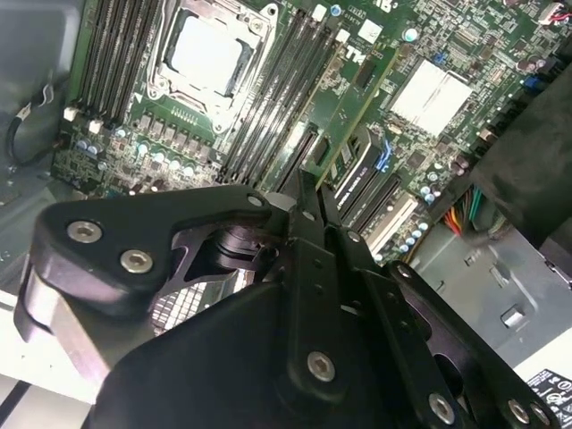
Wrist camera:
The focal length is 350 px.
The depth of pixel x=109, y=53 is 0.260 m.
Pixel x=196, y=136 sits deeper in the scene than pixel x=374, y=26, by 0.047 m.
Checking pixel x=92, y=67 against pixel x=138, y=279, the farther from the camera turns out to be pixel x=92, y=67.
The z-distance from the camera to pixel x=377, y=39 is 0.249 m.
